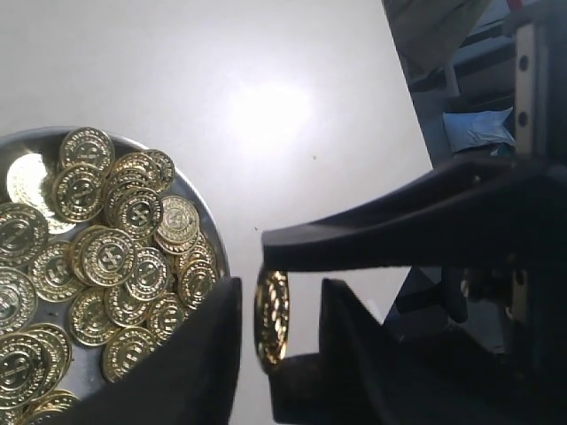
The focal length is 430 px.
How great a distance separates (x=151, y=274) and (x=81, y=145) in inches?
3.56

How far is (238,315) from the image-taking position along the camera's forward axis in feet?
0.353

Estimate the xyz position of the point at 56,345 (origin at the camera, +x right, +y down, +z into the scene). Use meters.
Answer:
(-0.119, 0.081, 0.233)

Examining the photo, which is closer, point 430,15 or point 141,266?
point 141,266

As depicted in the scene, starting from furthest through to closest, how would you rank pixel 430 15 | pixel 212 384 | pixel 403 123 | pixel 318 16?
pixel 430 15, pixel 403 123, pixel 318 16, pixel 212 384

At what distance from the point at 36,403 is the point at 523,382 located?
21.8cm

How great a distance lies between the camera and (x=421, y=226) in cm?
12.1

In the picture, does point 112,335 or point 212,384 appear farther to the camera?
point 112,335

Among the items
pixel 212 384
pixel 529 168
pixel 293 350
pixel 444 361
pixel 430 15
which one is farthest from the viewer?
pixel 430 15

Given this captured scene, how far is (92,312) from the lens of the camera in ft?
0.827

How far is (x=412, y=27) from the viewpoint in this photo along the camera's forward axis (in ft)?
4.091

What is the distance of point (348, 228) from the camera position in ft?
0.437

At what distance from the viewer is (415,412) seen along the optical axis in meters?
0.062

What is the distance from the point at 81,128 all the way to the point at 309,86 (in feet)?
1.007

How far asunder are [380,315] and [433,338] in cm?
39.5

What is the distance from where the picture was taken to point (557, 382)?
5.13 inches

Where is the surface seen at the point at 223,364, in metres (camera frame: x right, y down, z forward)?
(-0.012, 0.035, 0.089)

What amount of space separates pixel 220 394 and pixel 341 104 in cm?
51.1

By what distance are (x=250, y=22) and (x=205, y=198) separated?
0.198 meters

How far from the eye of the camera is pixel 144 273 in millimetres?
279

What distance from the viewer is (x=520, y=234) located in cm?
11.7

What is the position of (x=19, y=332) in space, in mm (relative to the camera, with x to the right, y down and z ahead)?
(-130, 69, 218)
